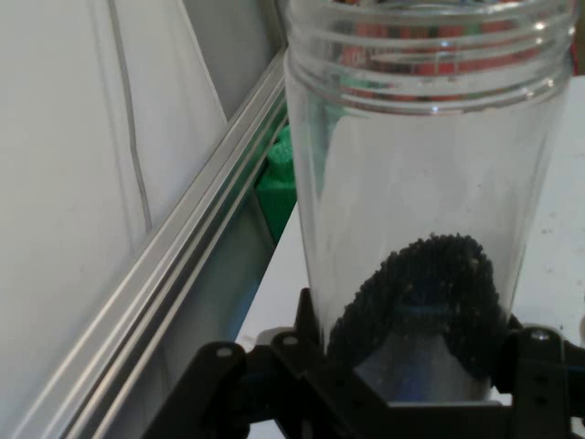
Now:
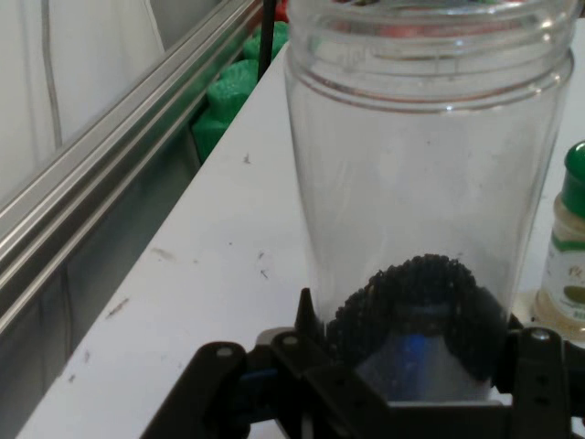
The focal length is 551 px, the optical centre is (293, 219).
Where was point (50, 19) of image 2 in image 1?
[133, 120]
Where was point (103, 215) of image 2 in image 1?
[191, 289]
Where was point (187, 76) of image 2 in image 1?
[250, 145]
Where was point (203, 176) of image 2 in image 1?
[277, 263]
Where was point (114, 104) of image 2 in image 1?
[190, 182]
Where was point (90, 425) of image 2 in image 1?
out of view
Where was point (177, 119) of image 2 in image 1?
[244, 187]
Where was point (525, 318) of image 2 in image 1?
hidden
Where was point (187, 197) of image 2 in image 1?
[266, 285]
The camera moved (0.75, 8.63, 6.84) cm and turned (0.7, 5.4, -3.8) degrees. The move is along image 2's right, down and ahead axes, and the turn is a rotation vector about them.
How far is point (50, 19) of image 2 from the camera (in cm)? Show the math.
In image 1: (133, 120)
Lens distortion: small
Without the rotation = (133, 120) rotated by (-0.7, -5.4, 3.8) degrees = (82, 111)
Shift in y = 111 - 19 = 92 px
Pixels from centre = 111 - 219 = -108 px
Depth = (focal length * move down - pixels from centre * move ahead) / shift = (551 * 8.63 - (-108) * 6.84) / 92 = (4755.13 - (-738.72)) / 92 = 5493.85 / 92 = 59.7 cm
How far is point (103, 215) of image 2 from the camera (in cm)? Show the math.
In image 1: (191, 289)
Lens distortion: small
Without the rotation = (191, 289) rotated by (-0.7, -5.4, 3.8) degrees = (131, 289)
Shift in y = 289 - 215 = 74 px
Pixels from centre = 289 - 219 = 70 px
Depth = (focal length * move down - pixels from centre * move ahead) / shift = (551 * 8.63 - 70 * 6.84) / 74 = (4755.13 - 478.8) / 74 = 4276.33 / 74 = 57.8 cm
